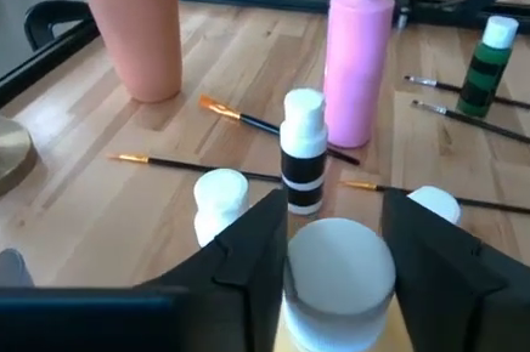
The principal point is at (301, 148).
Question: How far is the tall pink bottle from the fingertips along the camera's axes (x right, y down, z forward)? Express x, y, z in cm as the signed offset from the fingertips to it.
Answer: (3.5, -12.4, 17.8)

